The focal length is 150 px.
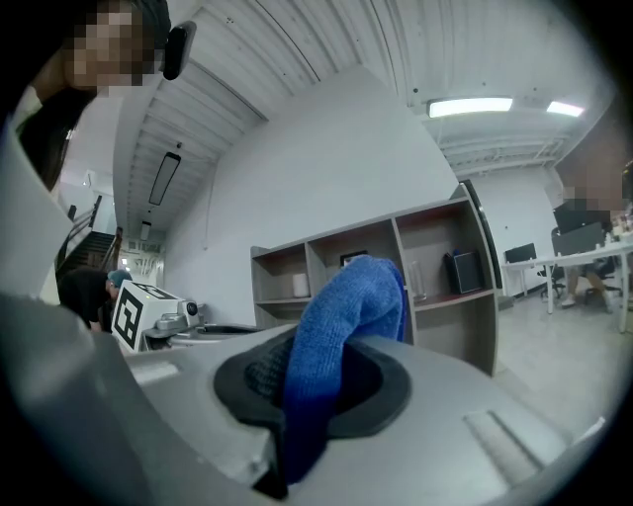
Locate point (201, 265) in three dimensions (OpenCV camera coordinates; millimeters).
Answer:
(-1255, 135, 1369)

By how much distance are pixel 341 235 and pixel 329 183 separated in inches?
14.56

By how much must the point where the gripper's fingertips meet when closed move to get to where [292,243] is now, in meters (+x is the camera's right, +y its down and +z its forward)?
(-0.093, -0.090, 0.474)

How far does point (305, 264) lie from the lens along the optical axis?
2.293ft

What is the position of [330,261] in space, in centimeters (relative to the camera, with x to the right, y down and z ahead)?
(5.8, 3.7, 64.8)

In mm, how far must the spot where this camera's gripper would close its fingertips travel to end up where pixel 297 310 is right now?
627

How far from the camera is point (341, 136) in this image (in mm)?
752

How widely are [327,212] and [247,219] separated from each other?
0.66 metres

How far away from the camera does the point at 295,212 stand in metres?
0.83

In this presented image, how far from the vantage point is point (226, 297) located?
3.458 feet

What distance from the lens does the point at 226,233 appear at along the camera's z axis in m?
1.18

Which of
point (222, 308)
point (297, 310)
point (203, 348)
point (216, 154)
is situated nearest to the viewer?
point (203, 348)

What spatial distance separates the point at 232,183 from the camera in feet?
4.19

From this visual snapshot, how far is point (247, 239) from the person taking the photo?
3.300 ft

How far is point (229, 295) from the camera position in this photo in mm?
1036

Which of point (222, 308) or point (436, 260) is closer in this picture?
point (436, 260)

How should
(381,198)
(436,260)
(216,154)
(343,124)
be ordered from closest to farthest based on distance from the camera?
(436,260) < (381,198) < (343,124) < (216,154)

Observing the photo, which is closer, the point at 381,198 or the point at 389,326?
the point at 389,326

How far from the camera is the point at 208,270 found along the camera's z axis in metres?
1.27

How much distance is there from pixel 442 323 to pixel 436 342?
7.4 centimetres

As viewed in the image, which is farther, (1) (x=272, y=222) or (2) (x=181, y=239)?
(2) (x=181, y=239)

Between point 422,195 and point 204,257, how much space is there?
185.0cm

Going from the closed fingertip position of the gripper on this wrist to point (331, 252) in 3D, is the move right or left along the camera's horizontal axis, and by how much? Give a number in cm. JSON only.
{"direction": "right", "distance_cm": 6.9}

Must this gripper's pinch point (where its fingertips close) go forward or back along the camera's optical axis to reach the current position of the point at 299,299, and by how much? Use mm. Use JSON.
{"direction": "forward", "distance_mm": 424}

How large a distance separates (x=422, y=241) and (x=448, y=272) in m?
0.14

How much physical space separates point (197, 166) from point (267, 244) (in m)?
2.09

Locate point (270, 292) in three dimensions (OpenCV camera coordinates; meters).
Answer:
(-0.244, 0.204, 0.740)
